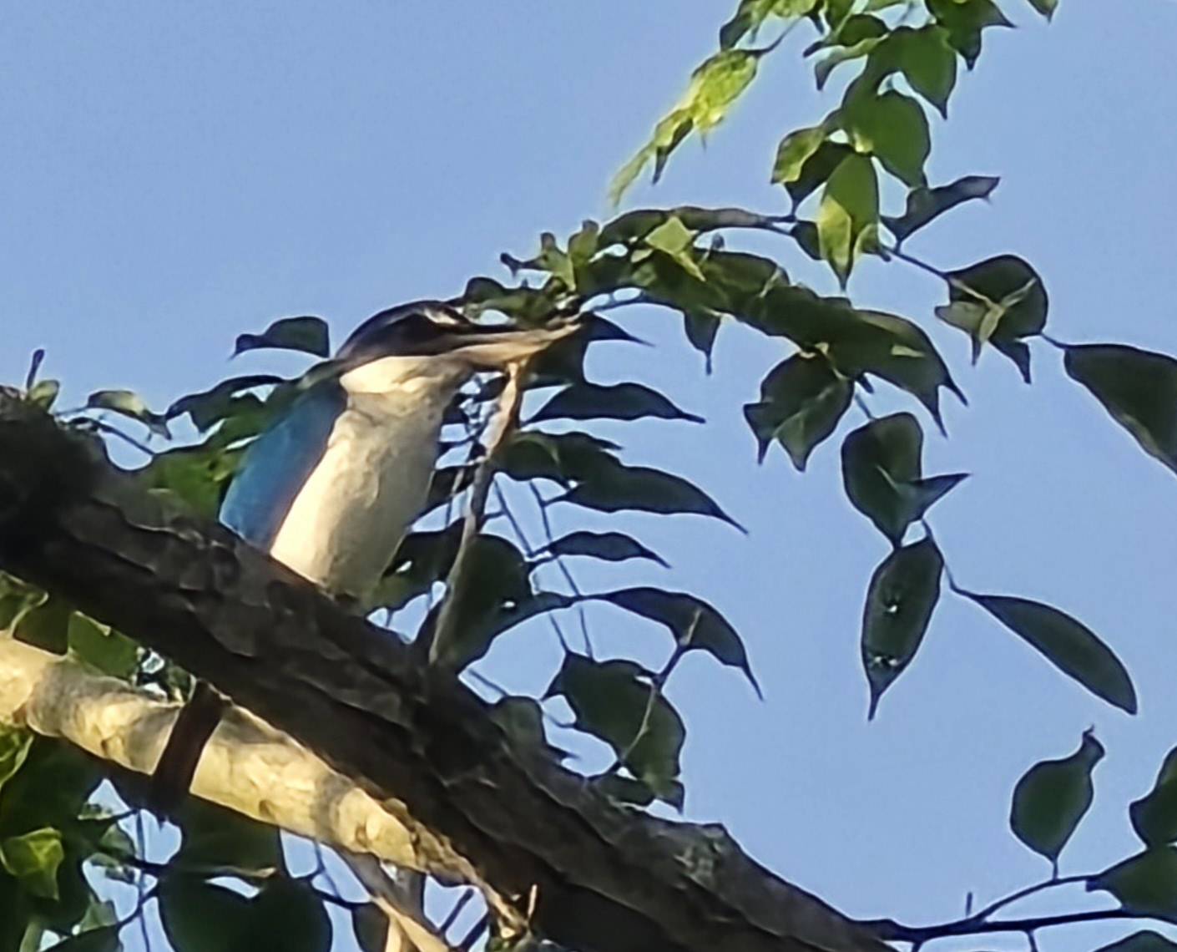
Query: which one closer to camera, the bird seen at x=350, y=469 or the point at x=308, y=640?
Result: The point at x=308, y=640, by the look of it.
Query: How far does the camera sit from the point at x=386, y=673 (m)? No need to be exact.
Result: I'd estimate 0.80m.
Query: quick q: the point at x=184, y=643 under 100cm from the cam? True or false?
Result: true
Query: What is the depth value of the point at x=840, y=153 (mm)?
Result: I'd estimate 874mm.
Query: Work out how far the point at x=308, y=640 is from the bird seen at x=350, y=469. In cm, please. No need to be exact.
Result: That's roughly 40cm.
